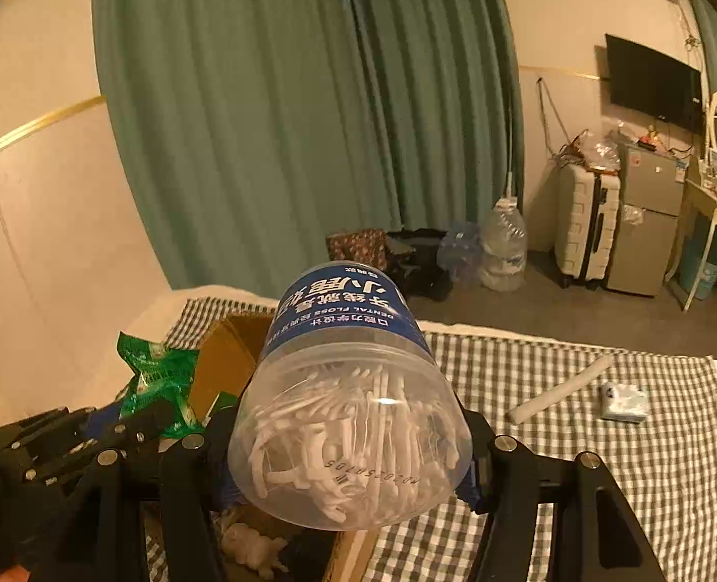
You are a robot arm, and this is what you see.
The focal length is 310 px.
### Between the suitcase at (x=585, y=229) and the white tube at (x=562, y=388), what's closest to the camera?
white tube

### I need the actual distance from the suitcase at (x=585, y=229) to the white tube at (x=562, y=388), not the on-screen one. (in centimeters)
125.3

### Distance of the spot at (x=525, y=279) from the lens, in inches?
58.5

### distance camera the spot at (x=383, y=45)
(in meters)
1.420

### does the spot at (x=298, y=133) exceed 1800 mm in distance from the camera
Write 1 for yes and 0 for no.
0

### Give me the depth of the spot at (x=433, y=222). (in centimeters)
200.5

